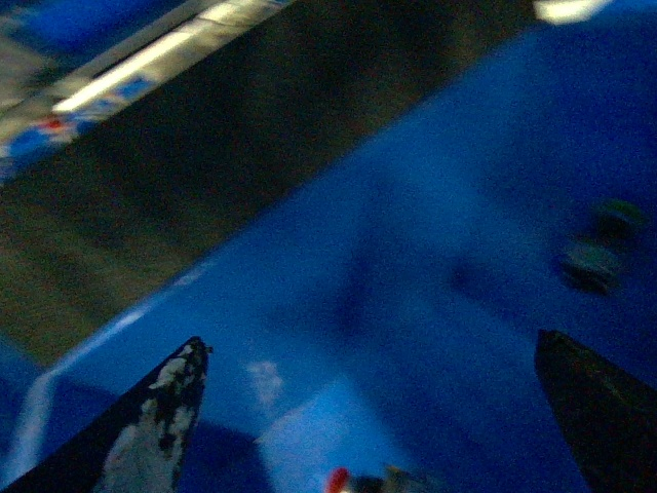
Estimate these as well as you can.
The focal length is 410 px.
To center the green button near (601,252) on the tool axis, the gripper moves 19.3 centimeters right and 8.4 centimeters down.
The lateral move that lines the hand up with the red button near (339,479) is 0.5 centimeters left.
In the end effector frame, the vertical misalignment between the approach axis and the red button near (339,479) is 19.2 centimeters down.
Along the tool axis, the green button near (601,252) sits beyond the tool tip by 19.0 centimeters.
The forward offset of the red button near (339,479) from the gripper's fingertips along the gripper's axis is 8.2 centimeters.
